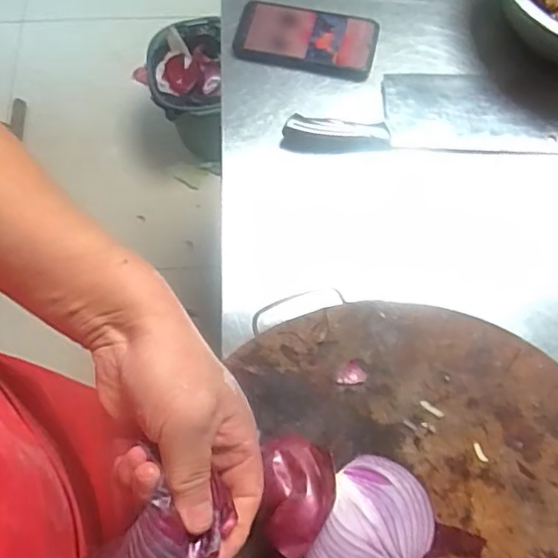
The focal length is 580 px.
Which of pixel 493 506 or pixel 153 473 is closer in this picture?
pixel 153 473

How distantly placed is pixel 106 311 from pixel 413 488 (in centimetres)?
25.9

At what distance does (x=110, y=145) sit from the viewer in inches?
64.61

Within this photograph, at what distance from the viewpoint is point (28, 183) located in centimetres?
34.3

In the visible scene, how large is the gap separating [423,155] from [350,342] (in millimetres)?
266

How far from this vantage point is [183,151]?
157.0 centimetres

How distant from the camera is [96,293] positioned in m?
0.345

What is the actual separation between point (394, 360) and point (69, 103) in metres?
1.468

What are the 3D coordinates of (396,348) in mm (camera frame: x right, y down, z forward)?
(104, 61, 518)

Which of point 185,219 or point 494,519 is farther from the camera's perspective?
point 185,219

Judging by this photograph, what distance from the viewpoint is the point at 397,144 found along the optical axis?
0.669 m

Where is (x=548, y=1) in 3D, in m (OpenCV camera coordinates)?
(0.316, -0.325, 0.672)

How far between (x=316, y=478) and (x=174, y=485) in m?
0.152

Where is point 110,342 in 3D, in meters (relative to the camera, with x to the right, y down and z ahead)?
(-0.099, 0.037, 0.348)

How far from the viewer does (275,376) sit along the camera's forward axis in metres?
0.515

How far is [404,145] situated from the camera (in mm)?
668

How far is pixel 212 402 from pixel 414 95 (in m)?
0.486

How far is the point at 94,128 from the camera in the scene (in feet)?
5.429

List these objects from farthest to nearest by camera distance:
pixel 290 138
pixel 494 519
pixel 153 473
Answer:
pixel 290 138
pixel 494 519
pixel 153 473

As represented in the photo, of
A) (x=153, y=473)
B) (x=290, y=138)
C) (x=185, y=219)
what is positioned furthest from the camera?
(x=185, y=219)

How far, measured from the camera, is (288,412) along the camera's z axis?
0.507 m

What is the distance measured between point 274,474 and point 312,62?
47.8 centimetres
